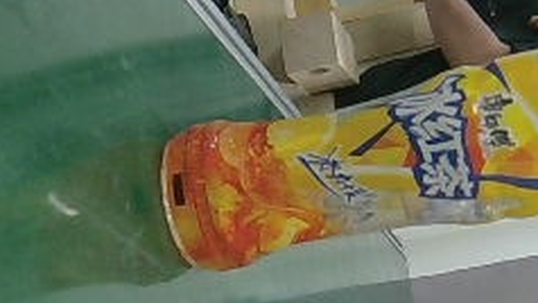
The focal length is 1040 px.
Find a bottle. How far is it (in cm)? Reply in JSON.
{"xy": [532, 134], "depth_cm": 40.8}
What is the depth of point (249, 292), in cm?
54.7
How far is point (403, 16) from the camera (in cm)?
201.7
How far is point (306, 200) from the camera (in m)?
0.445
